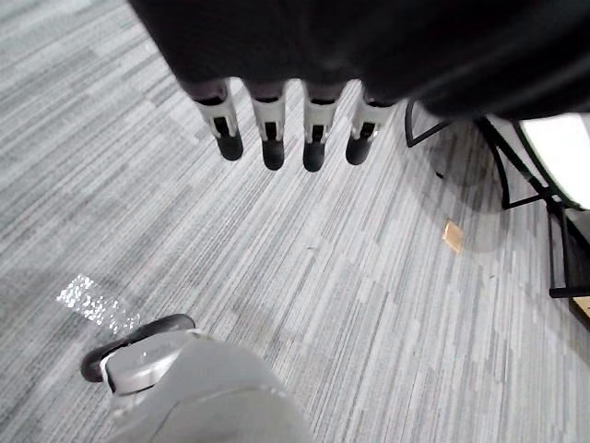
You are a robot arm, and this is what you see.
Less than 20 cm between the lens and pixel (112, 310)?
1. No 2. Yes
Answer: 1. No
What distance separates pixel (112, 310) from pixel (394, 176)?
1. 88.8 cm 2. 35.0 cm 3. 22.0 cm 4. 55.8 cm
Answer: 1. 88.8 cm
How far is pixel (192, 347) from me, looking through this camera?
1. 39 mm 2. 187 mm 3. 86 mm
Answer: 2. 187 mm
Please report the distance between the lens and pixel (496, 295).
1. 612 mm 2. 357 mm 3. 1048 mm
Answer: 3. 1048 mm
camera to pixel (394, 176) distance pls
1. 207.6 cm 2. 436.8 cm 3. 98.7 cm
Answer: 3. 98.7 cm
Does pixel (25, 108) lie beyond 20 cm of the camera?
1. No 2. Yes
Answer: 2. Yes
